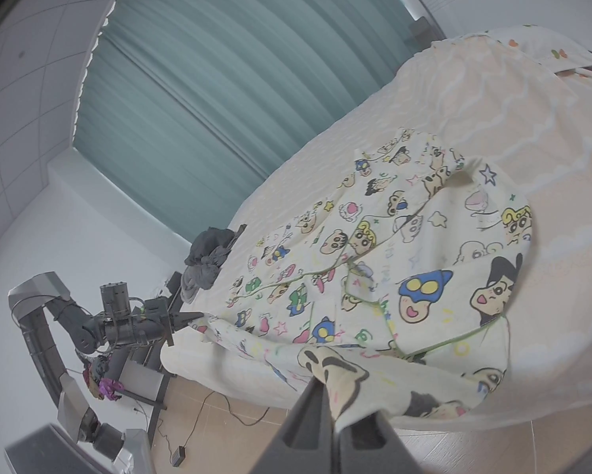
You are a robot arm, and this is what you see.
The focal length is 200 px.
the surface at (484,369) z-depth (millimeters): 80
measured depth of the surface at (203,150) (millimeters): 1839
spatial distance the surface at (288,94) to the surface at (323,275) (millimeters): 1634
depth of the surface at (154,381) (millimeters): 1771
front-most of the surface at (288,94), the surface at (172,322): surface at (172,322)
greater camera distance (the surface at (389,233), the surface at (323,275)): surface at (323,275)
the surface at (389,233)–the surface at (484,369) distance (millimeters): 193
